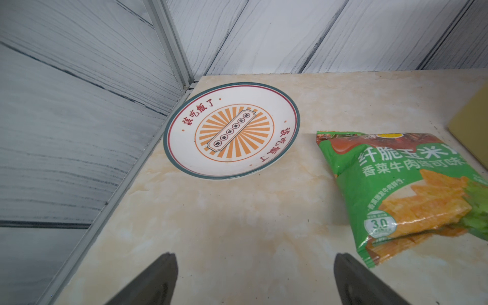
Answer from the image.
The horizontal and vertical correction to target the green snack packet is 12.7cm right and 1.0cm up.
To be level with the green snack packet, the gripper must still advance 4.5cm.
